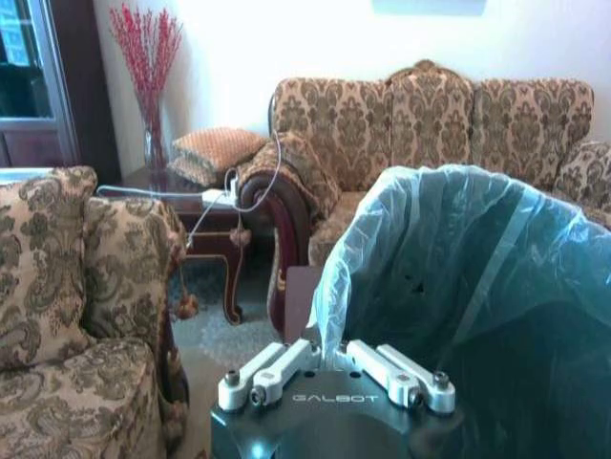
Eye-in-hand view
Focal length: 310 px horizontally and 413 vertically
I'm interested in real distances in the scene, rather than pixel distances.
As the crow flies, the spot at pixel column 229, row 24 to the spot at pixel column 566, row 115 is 2.1m.
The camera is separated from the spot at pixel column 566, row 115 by 1.9m.
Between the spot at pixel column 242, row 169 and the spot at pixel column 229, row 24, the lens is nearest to the spot at pixel column 242, row 169.
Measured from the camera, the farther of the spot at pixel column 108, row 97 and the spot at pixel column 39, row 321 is the spot at pixel column 108, row 97.
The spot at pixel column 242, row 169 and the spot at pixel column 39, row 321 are 0.9m apart.
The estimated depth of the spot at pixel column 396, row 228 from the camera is 0.2m.
